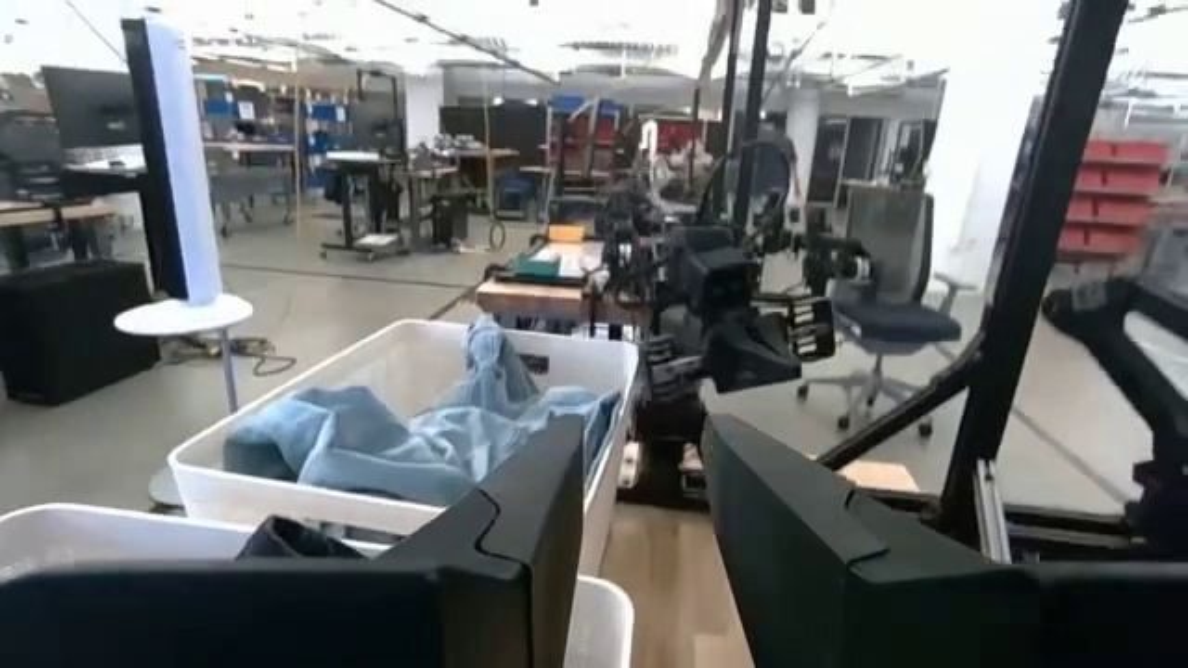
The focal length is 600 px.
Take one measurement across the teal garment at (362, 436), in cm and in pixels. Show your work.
Actual size: about 29.7 cm
Edges: (230, 469), (561, 387)
Size in pixels = sqrt((561 - 230)^2 + (469 - 387)^2) = 341 px
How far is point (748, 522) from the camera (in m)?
0.084
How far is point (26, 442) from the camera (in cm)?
233.7
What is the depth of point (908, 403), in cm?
70.5
